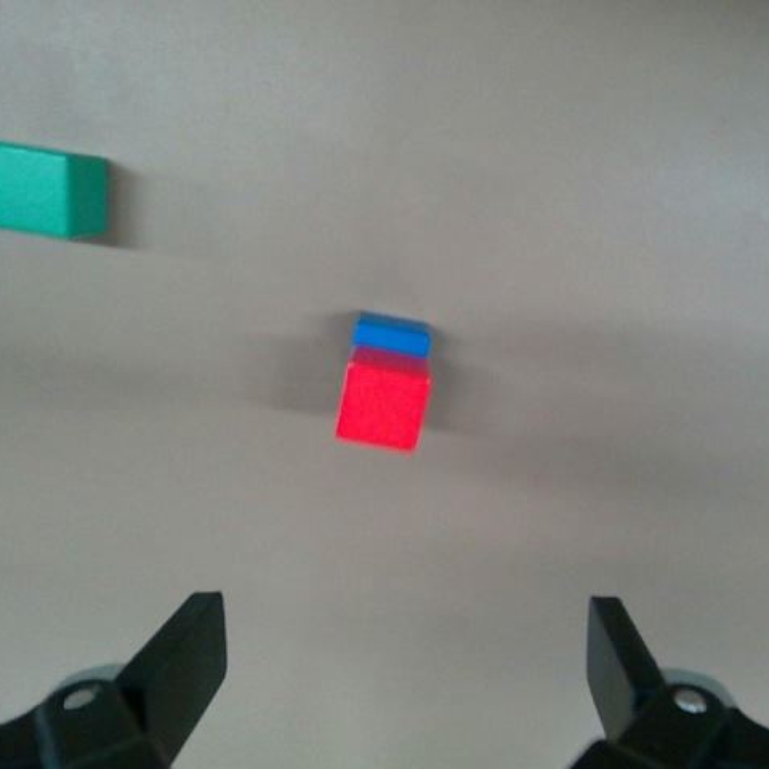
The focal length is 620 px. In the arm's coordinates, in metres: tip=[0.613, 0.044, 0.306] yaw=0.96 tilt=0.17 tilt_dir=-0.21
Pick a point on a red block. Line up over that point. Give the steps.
Red block: pixel (383, 399)
Spot straight below the gripper: (408, 391)
Error right in the picture ≈ -0.015 m
Error up in the picture ≈ -0.005 m
Picture right, in the arm's axes = (cos(yaw), sin(yaw)) = (cos(0.96), sin(0.96)) = (0.574, 0.819)
Picture up, in the arm's axes = (-sin(yaw), cos(yaw)) = (-0.819, 0.574)
Move = error right × picture right + error up × picture up = -0.015 × (0.574, 0.819) + (-0.005) × (-0.819, 0.574) = (-0.005, -0.015) m
Target = tip + move = (0.613, 0.044) + (-0.005, -0.015) = (0.608, 0.029) m
Length of the move = √((-0.005)² + (-0.015)²) = 0.016 m
Lined up before moving (within 0.02 m)? 0.016 < 0.02, so yes
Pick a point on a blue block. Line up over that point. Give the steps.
Blue block: pixel (398, 335)
Spot straight below the gripper: (408, 391)
Error right in the picture ≈ -0.006 m
Error up in the picture ≈ 0.024 m
Picture right, in the arm's axes = (cos(yaw), sin(yaw)) = (cos(0.96), sin(0.96)) = (0.574, 0.819)
Picture up, in the arm's axes = (-sin(yaw), cos(yaw)) = (-0.819, 0.574)
Move = error right × picture right + error up × picture up = -0.006 × (0.574, 0.819) + 0.024 × (-0.819, 0.574) = (-0.023, 0.009) m
Target = tip + move = (0.613, 0.044) + (-0.023, 0.009) = (0.590, 0.053) m
Length of the move = √((-0.023)² + 0.009²) = 0.025 m
Lined up before moving (within 0.02 m)? 0.025 ≥ 0.02, so no
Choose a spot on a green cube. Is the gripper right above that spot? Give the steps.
Green cube: pixel (36, 191)
Spot straight below the gripper: (408, 391)
Error right in the picture ≈ -0.217 m
Error up in the picture ≈ 0.118 m
Picture right, in the arm's axes = (cos(yaw), sin(yaw)) = (cos(0.96), sin(0.96)) = (0.574, 0.819)
Picture up, in the arm's axes = (-sin(yaw), cos(yaw)) = (-0.819, 0.574)
Move = error right × picture right + error up × picture up = -0.217 × (0.574, 0.819) + 0.118 × (-0.819, 0.574) = (-0.221, -0.110) m
Target = tip + move = (0.613, 0.044) + (-0.221, -0.110) = (0.392, -0.066) m
Length of the move = √((-0.221)² + (-0.110)²) = 0.247 m
Lined up (within 0.02 m)? 0.247 ≥ 0.02, so no
